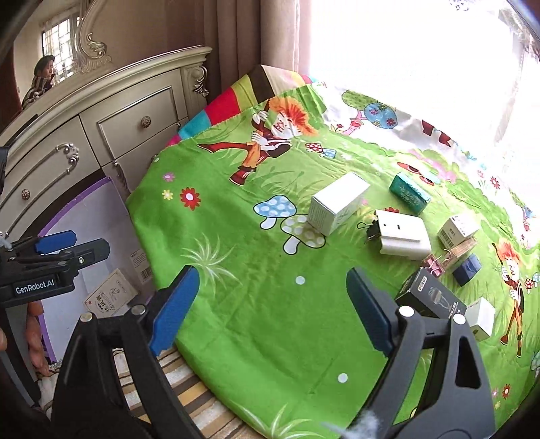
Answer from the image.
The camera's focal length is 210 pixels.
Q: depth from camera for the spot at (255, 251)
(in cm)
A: 23 centimeters
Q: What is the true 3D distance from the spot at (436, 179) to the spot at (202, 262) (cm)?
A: 48 centimeters
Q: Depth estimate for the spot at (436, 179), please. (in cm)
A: 35 centimeters
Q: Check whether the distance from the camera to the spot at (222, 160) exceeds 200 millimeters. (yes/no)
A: yes
